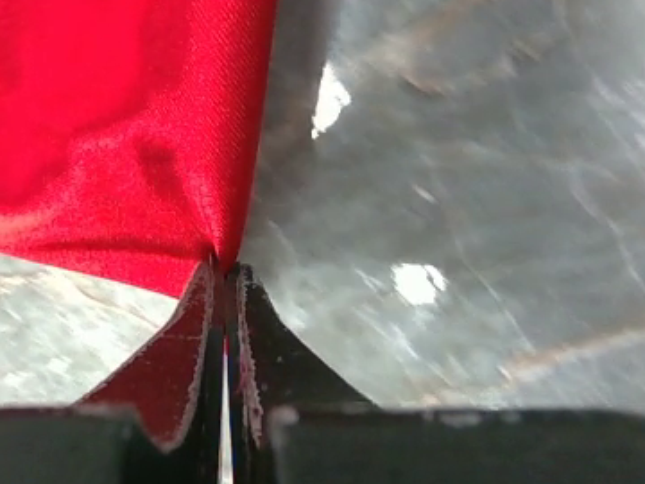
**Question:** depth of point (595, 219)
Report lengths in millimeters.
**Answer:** About 134 millimeters

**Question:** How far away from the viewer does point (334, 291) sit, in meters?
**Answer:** About 0.159 meters

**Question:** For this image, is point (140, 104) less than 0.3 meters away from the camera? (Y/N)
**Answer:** Y

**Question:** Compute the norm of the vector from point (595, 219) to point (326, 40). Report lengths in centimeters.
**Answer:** About 5.9 centimeters

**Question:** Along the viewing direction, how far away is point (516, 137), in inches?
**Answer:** About 5.1 inches

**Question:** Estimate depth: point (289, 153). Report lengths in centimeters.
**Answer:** About 14.5 centimeters

